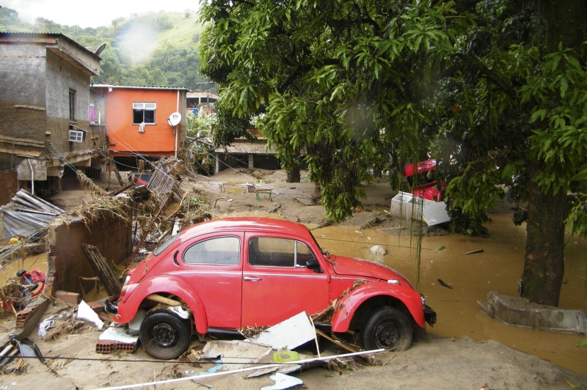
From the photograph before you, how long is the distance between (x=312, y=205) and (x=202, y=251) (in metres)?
12.3

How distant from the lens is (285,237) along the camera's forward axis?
17.5 ft

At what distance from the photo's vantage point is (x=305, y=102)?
668 cm

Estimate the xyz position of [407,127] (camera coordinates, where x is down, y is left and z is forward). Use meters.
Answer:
(-0.94, -1.58, 5.96)

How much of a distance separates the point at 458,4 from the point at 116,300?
6.78 meters

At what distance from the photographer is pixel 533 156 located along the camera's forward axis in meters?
5.62

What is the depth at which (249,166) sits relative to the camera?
107 ft

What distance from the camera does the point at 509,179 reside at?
7.05m

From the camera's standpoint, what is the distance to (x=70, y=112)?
1667cm

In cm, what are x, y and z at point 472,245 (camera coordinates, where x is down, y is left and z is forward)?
(152, -534, 1284)

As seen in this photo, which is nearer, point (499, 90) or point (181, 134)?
point (499, 90)

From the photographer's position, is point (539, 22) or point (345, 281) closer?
point (345, 281)

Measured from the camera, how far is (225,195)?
19.4 m

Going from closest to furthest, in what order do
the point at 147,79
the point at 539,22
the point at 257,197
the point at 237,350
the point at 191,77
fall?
the point at 237,350, the point at 539,22, the point at 257,197, the point at 147,79, the point at 191,77

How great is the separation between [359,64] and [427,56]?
1.09m

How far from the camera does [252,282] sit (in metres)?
5.17

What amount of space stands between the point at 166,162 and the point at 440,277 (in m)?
9.69

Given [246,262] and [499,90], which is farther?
[499,90]

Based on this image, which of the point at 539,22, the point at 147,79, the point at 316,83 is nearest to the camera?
the point at 539,22

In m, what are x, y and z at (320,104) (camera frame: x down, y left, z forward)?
(-1.36, -0.40, 6.48)

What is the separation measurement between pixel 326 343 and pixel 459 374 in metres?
1.60

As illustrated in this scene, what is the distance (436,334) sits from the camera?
5.86 m

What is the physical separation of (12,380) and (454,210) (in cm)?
1229
